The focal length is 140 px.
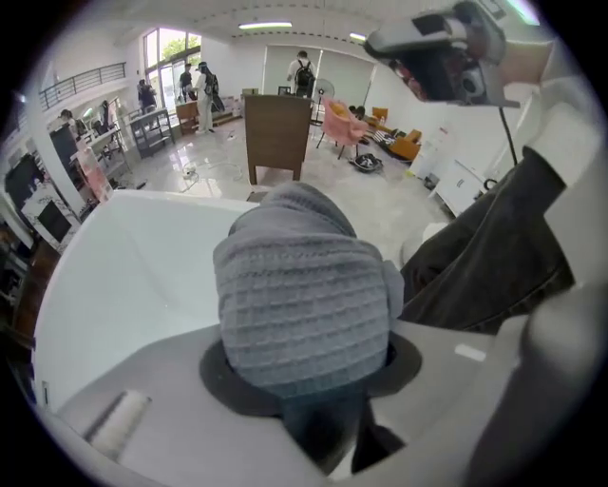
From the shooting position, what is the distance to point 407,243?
39.64 inches

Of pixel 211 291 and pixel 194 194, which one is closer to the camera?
pixel 211 291

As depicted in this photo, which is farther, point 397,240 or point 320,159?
point 320,159

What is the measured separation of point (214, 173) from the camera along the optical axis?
1303 millimetres

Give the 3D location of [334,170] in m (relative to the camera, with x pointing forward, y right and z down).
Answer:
(1.703, 0.359, -0.922)

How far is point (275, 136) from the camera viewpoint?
2.961 feet

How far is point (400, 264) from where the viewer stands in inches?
38.47

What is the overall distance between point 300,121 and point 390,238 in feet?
3.74

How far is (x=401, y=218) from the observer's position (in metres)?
1.34

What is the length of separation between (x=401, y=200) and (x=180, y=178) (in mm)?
2622

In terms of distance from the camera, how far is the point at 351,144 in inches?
75.48

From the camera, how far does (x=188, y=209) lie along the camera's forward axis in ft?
0.81

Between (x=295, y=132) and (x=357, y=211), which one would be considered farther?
(x=357, y=211)

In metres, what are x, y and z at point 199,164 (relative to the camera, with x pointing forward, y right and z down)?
(1.409, -1.341, -0.983)

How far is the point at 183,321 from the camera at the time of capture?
45.6cm

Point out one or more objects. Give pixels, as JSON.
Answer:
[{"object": "cloth", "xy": [304, 290]}]

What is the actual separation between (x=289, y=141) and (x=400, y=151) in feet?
11.05

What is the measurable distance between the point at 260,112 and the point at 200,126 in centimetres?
300.9
